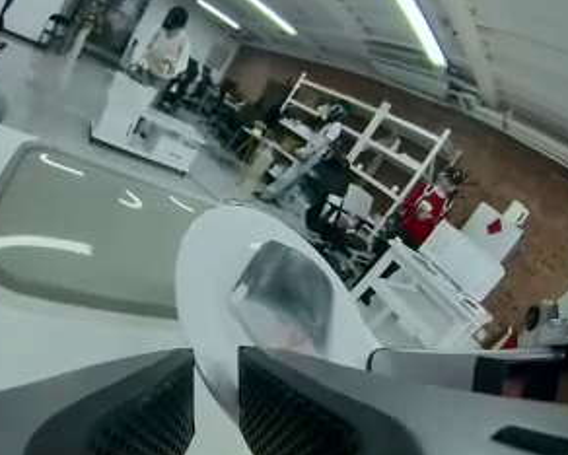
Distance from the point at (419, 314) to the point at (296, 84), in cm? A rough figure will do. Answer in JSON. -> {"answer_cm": 435}
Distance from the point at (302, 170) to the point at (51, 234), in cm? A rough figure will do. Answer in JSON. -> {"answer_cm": 349}
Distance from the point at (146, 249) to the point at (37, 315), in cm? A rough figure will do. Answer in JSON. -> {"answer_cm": 14}
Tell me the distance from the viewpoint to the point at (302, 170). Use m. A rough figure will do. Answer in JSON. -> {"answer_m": 3.59}
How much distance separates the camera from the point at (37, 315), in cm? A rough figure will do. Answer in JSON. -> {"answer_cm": 15}
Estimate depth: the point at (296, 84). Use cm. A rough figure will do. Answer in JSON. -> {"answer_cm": 477}
